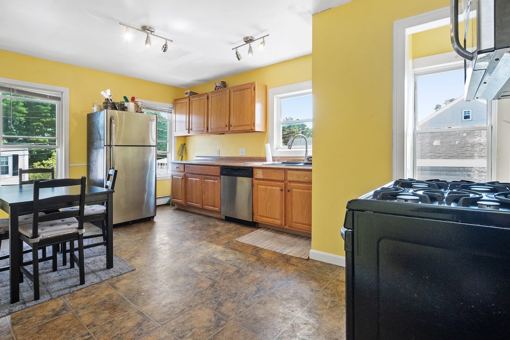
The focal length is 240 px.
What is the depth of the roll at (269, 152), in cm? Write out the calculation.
Endpoints: (267, 143), (269, 162)
Actual size ≈ 29.8 cm
Apparent size = √((269 - 267)² + (162 - 143)²) = 19 px
Depth = focal length × actual size / apparent size = 240 × 29.8 / 19 = 376.4 cm
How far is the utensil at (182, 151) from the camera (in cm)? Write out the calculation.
Endpoints: (183, 143), (179, 160)
Actual size ≈ 37.4 cm
Apparent size = √((183 - 179)² + (160 - 143)²) = 17 px
Depth = focal length × actual size / apparent size = 240 × 37.4 / 17 = 528.0 cm
